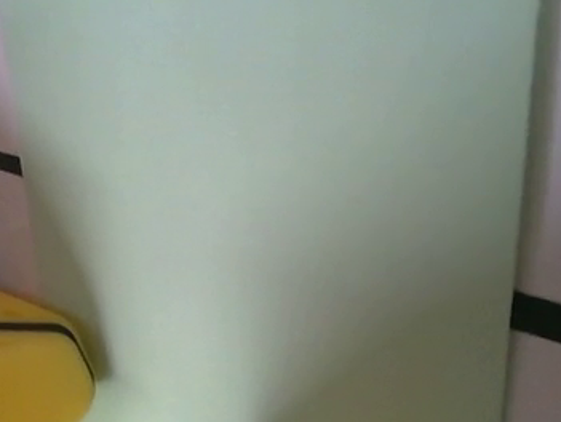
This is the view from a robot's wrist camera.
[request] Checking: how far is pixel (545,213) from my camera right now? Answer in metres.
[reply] 0.063
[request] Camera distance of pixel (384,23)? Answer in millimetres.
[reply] 71
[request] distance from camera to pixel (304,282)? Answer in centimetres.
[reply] 8.1
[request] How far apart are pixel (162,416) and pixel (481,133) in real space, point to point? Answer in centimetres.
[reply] 7.1
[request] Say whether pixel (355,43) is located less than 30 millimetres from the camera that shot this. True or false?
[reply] false
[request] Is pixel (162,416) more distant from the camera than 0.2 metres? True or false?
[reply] false
